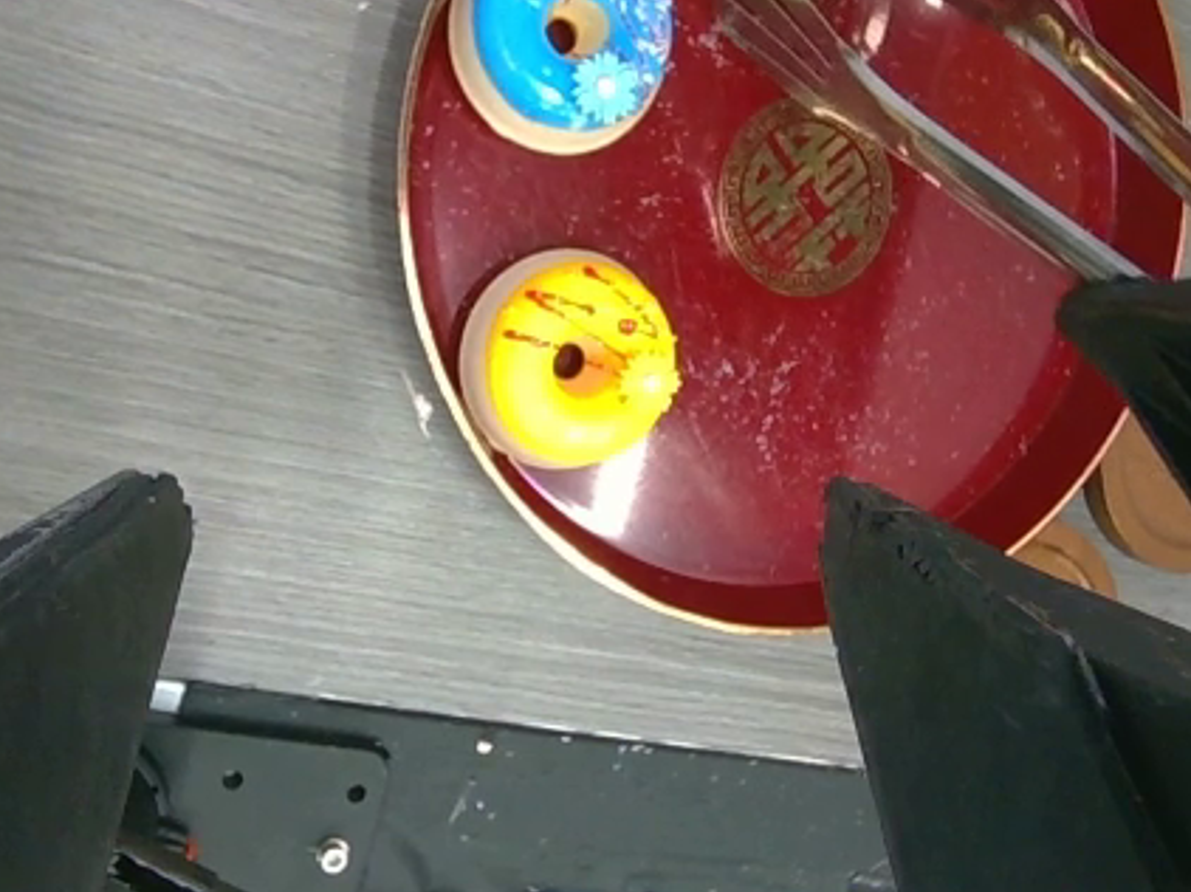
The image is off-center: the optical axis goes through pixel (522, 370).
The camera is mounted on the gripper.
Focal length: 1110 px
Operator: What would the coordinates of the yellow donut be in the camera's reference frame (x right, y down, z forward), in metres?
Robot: (0.014, -0.002, 0.363)
